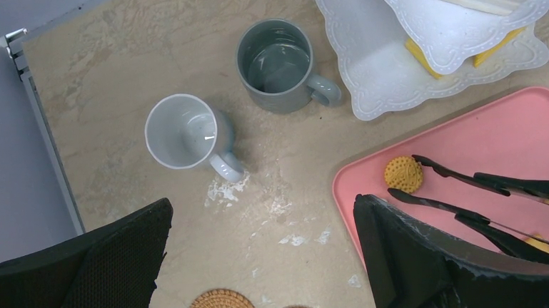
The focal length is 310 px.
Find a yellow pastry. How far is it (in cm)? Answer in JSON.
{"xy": [404, 170], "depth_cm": 39.0}
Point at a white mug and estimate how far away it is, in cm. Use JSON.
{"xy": [189, 135], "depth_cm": 43.4}
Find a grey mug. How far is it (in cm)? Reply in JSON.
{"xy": [282, 82], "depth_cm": 42.3}
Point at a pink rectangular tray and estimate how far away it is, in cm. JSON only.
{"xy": [515, 139], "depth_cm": 38.7}
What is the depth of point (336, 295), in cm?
40.4
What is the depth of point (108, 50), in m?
0.46
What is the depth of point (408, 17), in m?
0.27
